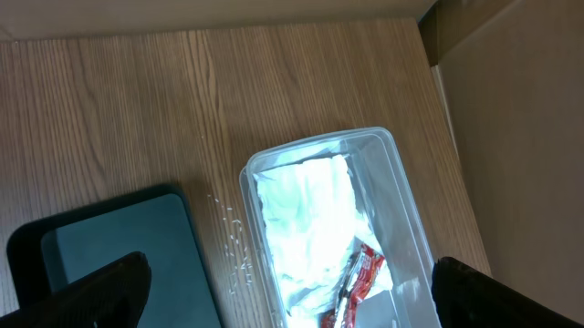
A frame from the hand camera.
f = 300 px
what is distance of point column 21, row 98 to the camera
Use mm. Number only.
371

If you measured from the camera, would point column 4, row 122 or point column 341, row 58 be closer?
point column 4, row 122

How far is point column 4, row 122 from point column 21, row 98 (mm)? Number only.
35

